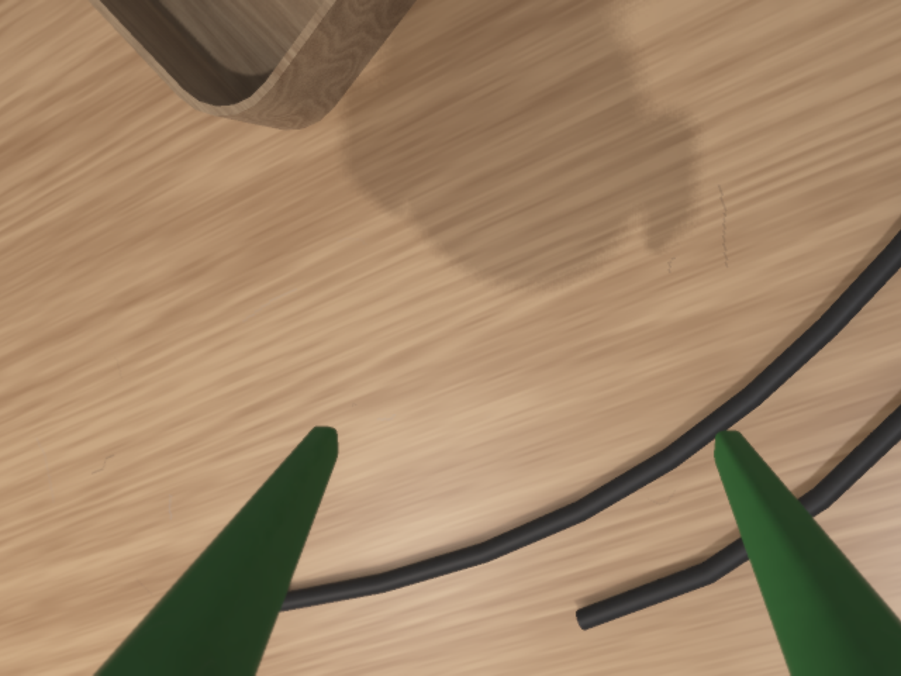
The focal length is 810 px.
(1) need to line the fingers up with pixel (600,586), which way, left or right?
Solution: right
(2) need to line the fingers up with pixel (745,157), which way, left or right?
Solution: right
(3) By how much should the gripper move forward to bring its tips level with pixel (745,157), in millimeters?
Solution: around 87 millimeters
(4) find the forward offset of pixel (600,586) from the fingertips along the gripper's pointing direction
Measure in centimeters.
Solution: around 6.9 centimeters
